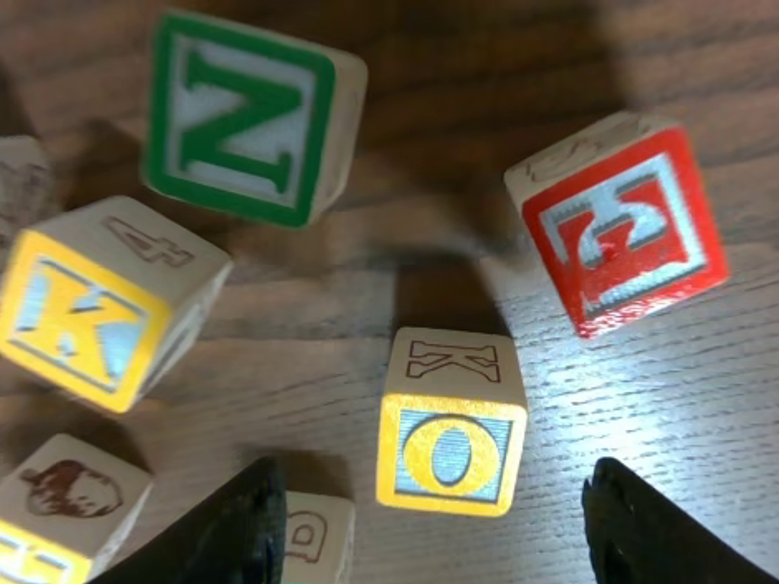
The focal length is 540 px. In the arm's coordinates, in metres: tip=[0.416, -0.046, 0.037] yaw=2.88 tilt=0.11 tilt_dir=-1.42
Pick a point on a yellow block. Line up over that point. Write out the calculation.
Yellow block: pixel (68, 305)
Going straight down, the gripper lands at: (429, 436)
Gap right in the image: about -0.069 m
Gap up in the image: about 0.027 m
Image right, in the arm's axes = (cos(yaw), sin(yaw)) = (cos(2.88), sin(2.88)) = (-0.966, 0.259)
Image up, in the arm's axes = (-sin(yaw), cos(yaw)) = (-0.259, -0.966)
Move = gap right * image right + gap up * image up = -0.069 * (-0.966, 0.259) + 0.027 * (-0.259, -0.966) = (0.060, -0.044) m
New position = tip + move = (0.416, -0.046) + (0.060, -0.044) = (0.476, -0.090) m
Distance to move = sqrt(0.060^2 + (-0.044)^2) = 0.074 m
Already lined up (within 0.02 m)? 0.074 >= 0.02, so no
